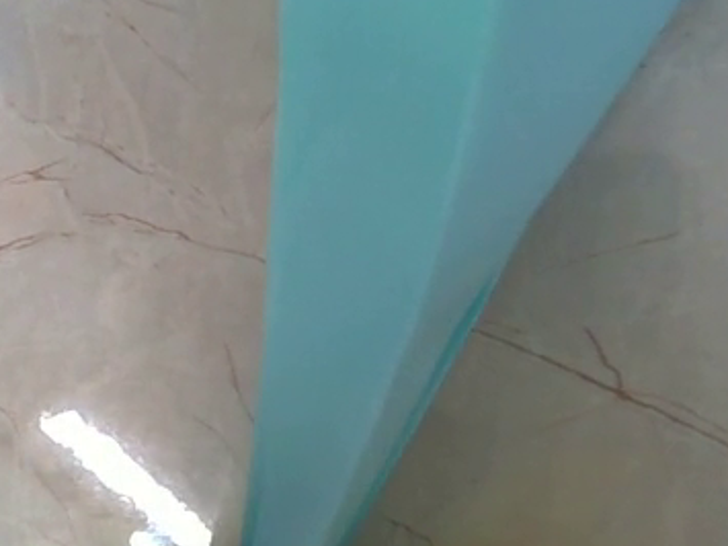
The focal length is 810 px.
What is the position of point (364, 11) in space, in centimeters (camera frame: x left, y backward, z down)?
(0.0, -9.0, -2.9)

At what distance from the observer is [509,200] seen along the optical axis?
0.087 meters

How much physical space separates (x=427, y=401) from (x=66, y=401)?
0.048 metres

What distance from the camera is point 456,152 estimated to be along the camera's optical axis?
8.7cm

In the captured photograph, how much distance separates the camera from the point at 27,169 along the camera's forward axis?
103 millimetres

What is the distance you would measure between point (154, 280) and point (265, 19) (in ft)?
0.113

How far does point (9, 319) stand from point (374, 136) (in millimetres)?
55

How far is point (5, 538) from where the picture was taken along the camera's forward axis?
0.106 meters

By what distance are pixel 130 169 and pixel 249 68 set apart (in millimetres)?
20

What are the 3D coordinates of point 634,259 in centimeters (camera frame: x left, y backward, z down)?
(-2.9, -8.8, -0.1)

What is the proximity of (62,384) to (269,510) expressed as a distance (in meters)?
0.033

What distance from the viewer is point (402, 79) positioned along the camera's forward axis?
8.8 centimetres

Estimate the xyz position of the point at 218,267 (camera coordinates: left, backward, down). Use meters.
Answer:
(0.018, -0.098, -0.001)

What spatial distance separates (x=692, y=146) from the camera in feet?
0.284

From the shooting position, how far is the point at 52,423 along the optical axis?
103mm

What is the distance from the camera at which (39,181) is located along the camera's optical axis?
0.103 meters

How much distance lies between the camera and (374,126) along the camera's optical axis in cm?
8.9
